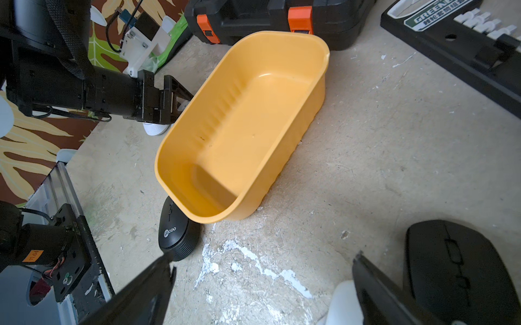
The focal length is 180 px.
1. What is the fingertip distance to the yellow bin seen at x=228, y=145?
Distance is 221 millimetres.
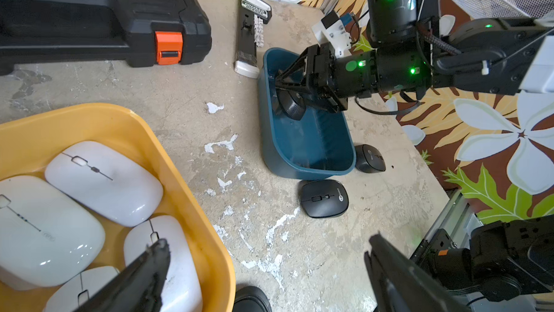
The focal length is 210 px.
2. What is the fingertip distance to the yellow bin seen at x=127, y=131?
Distance is 232 millimetres.
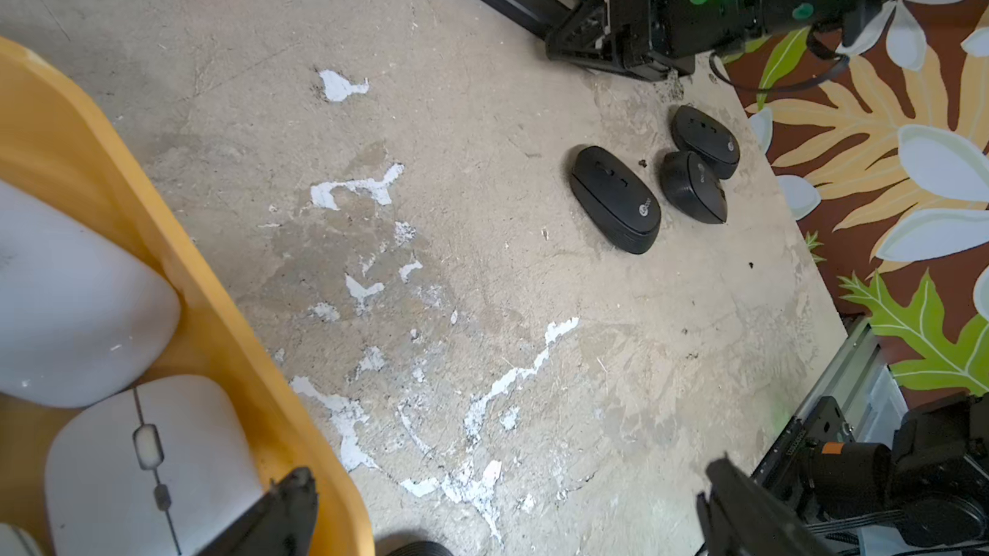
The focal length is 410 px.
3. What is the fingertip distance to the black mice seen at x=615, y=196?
Distance is 272 millimetres.
